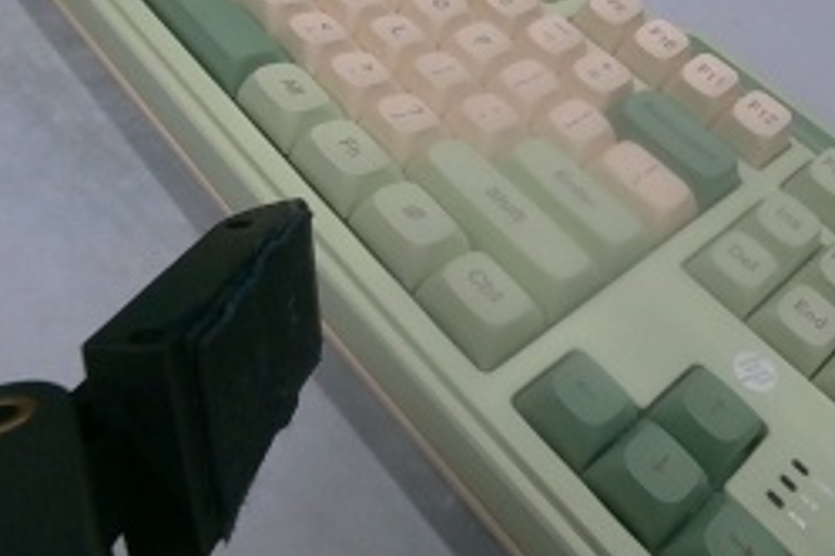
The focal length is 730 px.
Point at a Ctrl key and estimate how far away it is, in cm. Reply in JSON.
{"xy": [484, 313], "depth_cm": 14.5}
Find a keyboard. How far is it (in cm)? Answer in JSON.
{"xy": [581, 195], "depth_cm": 17.3}
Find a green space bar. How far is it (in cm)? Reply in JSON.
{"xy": [216, 28], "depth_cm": 18.2}
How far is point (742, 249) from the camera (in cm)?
17.3
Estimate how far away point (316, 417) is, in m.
0.151
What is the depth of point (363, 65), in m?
0.185
